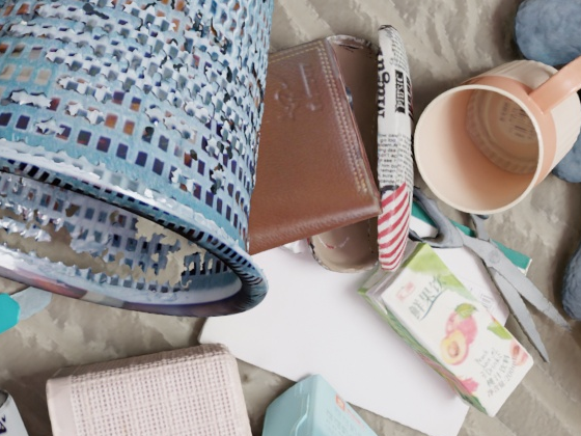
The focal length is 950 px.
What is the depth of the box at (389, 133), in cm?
62.3
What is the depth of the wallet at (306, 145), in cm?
60.1
